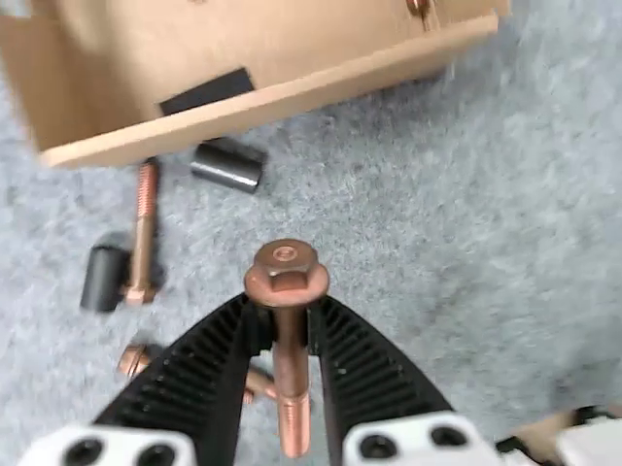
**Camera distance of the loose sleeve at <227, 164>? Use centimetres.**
22.5 centimetres

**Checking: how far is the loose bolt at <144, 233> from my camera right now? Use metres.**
0.233 metres

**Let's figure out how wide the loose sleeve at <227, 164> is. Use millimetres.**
36 millimetres

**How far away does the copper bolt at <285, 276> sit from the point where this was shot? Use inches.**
4.5 inches

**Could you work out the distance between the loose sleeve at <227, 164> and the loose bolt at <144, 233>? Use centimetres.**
5.8 centimetres

